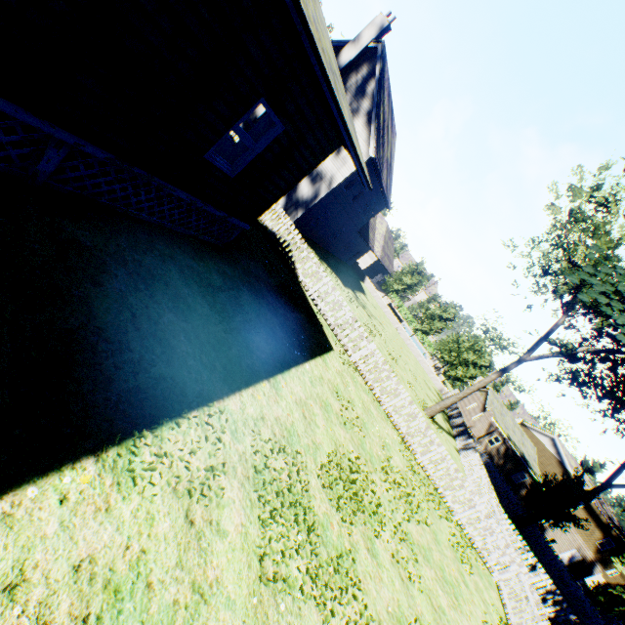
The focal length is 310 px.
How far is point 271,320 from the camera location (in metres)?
9.36

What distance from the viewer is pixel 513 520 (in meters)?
23.4

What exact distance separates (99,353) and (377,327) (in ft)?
79.9

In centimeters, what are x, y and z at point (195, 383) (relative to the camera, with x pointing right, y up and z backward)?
(-195, -118, -522)

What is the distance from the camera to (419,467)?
12844mm

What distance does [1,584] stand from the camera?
7.64 ft

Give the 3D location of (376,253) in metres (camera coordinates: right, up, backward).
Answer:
(9.51, 8.78, -46.44)

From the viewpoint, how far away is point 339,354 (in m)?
13.0

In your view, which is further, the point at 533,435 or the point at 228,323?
the point at 533,435

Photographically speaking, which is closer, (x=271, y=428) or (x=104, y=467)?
(x=104, y=467)

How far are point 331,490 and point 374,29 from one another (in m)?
25.0

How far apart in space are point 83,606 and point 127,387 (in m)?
2.19

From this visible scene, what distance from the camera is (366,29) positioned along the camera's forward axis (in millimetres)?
19453

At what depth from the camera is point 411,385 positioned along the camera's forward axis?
941 inches

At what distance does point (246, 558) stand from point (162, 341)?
3.36 metres

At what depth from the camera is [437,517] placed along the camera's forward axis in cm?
1110

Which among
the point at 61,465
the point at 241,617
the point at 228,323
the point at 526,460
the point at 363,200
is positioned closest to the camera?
the point at 61,465

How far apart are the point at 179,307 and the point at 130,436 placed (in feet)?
9.24

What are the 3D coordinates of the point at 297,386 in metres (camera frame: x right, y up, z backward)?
(-0.40, -1.93, -8.19)

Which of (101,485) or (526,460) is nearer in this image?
(101,485)

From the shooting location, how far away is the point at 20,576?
243cm

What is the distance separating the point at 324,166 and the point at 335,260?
11.5 metres

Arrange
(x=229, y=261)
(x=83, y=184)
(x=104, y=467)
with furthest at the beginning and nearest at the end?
(x=229, y=261), (x=83, y=184), (x=104, y=467)
